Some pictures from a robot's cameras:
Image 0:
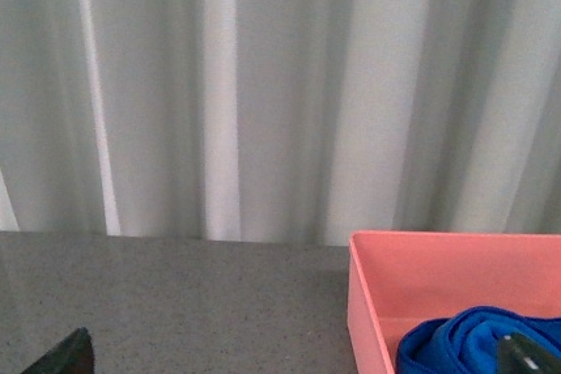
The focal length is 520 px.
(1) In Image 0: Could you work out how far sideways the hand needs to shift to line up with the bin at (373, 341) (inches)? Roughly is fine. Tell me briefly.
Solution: That's 4 inches to the right.
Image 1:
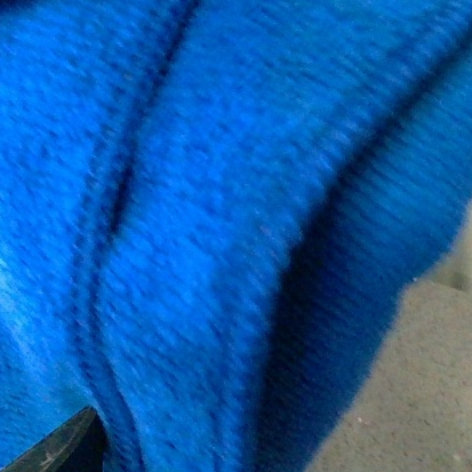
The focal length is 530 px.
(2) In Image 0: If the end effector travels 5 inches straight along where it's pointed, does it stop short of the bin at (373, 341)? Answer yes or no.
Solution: Yes.
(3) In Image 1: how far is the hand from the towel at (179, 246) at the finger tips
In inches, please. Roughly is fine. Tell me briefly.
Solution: Roughly 2 inches.
